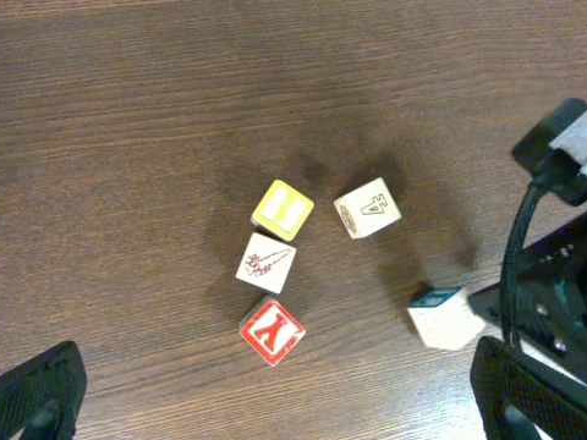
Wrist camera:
I need to know whether the yellow-faced cube at (283,208) is less than 0.39m from the hand's fingertips.
A: No
B: Yes
-> B
How far must the end effector move forward until its tips are level with the red drawing at (265,262)?
A: 0.060m
B: 0.092m
C: 0.216m
D: 0.141m
-> D
Forward gap along the gripper's pointing direction between gripper tips and the letter at (366,208)?
A: 0.166m
B: 0.060m
C: 0.118m
D: 0.084m
-> A
Please report the left/right offset of the letter at (366,208) from the gripper.
A: 0.056m to the left
B: 0.056m to the right
-> B
How far is the red drawing at (265,262) laterally from where the fingertips are (metres)?
-> 0.009m to the left.
